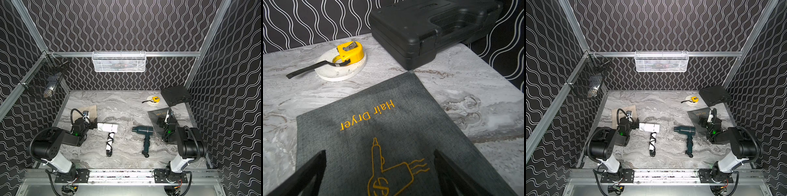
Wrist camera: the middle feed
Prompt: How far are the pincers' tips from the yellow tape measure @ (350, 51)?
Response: It measures 8.6 in.

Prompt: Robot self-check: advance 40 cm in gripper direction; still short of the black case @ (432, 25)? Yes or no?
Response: No.

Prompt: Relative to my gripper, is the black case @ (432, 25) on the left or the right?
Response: That's right.

